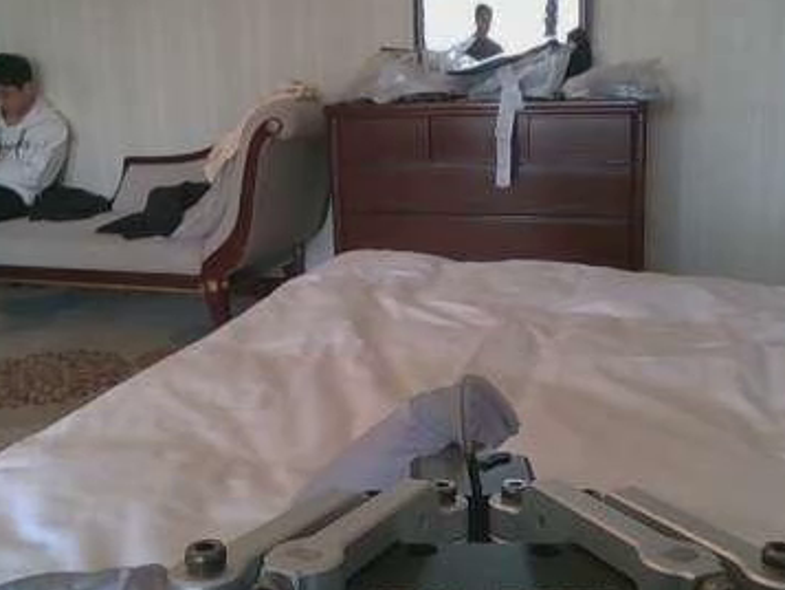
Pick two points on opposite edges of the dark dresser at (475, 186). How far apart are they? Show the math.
True size ~ 114.5 cm
Edge pixels: (333, 186), (643, 186)
Size in the image = 643 - 333 = 310 px
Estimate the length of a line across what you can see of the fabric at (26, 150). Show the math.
True size ~ 43.0 cm
Edge pixels: (7, 185), (52, 107)
Size in the image = sqrt((52 - 7)**2 + (185 - 107)**2) = 90 px
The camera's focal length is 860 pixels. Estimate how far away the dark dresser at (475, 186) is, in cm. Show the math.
Distance from the camera = focal length * true size / size in the image = 860 * 114.5 / 310 = 317.6 cm
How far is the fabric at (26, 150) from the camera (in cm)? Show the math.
Distance from the camera = focal length * true size / size in the image = 860 * 43.0 / 90 = 410.9 cm
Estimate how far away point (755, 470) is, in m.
0.81
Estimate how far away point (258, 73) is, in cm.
383.3
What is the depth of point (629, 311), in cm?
135.5
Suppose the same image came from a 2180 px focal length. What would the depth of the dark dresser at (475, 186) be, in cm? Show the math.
Distance from the camera = focal length * true size / size in the image = 2180 * 114.5 / 310 = 805.2 cm
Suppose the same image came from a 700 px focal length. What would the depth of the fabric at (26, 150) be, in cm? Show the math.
Distance from the camera = focal length * true size / size in the image = 700 * 43.0 / 90 = 334.4 cm
